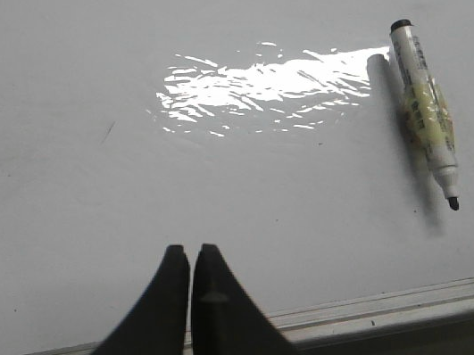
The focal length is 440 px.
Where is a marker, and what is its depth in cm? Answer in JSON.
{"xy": [428, 119], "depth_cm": 27.7}
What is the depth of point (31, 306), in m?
0.257
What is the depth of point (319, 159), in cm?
29.2
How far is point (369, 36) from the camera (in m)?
0.325
